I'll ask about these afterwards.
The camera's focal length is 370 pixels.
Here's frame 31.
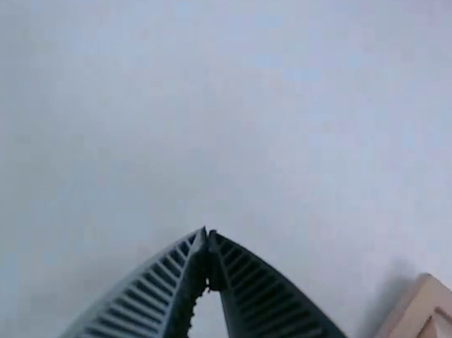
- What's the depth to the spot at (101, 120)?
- About 18.4 cm
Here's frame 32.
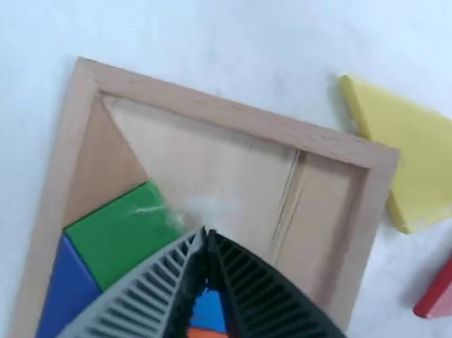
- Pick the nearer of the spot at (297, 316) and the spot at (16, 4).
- The spot at (297, 316)
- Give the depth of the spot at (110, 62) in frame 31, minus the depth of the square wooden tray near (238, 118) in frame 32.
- 4.7 cm
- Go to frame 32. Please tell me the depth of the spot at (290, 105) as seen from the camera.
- About 15.0 cm
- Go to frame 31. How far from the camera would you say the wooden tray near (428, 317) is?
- About 16.3 cm
